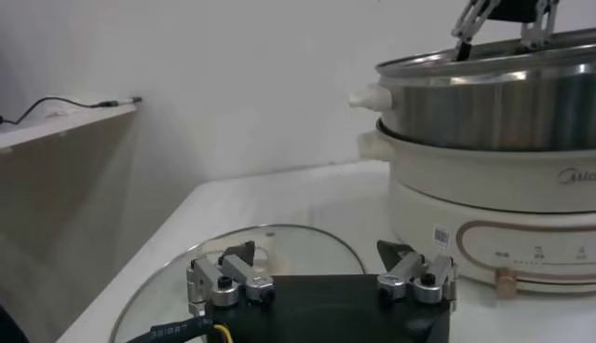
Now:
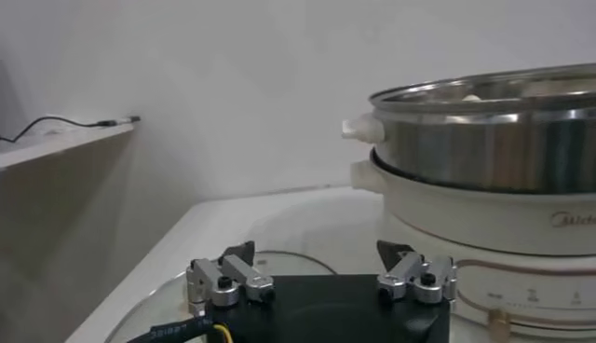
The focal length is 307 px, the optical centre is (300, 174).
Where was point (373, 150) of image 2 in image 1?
[380, 120]
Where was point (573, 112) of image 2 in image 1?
[582, 66]
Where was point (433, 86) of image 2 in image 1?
[438, 56]
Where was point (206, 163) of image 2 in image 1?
[209, 143]
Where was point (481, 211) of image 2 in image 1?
[489, 171]
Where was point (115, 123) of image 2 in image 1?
[117, 104]
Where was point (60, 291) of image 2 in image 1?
[70, 273]
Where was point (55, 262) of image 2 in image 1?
[64, 245]
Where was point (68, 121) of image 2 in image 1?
[70, 102]
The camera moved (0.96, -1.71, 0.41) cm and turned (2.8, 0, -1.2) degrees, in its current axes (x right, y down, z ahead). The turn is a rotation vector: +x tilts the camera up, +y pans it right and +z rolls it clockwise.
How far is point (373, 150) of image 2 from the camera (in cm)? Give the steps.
In image 1: (380, 120)
Lens distortion: small
Without the rotation = (380, 120) rotated by (-2.8, 0, 1.2) degrees = (380, 137)
Disparity in y = 137 - 150 = -13 px
Pixels from centre = 137 - 174 = -37 px
Depth = (focal length * move down - pixels from centre * move ahead) / disparity = (307 * (-1.71) - (-37) * 0.41) / (-13) = (-524.97 - (-15.17)) / (-13) = -509.8 / (-13) = 39.2 cm
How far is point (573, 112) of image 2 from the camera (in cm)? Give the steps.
In image 1: (582, 66)
Lens distortion: small
Without the rotation = (582, 66) rotated by (-2.8, 0, 1.2) degrees = (580, 88)
Disparity in y = 88 - 112 = -24 px
Pixels from centre = 88 - 174 = -86 px
Depth = (focal length * move down - pixels from centre * move ahead) / disparity = (307 * (-1.71) - (-86) * 0.41) / (-24) = (-524.97 - (-35.26)) / (-24) = -489.71 / (-24) = 20.4 cm
